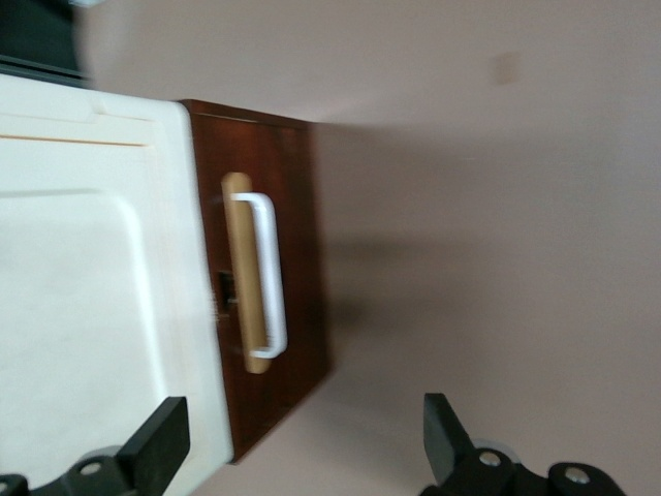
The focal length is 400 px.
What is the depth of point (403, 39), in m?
0.43
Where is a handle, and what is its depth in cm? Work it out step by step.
Location: (260, 202)
Opposite edges: (251, 192), (271, 357)
Size in the image = sqrt((271 - 251)**2 + (357 - 192)**2) = 166 px
True size ~ 16.5 cm
Distance = focal length * true size / size in the image = 400 * 16.5 / 166 = 39.8 cm
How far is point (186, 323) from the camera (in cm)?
33.8
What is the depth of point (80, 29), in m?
0.68
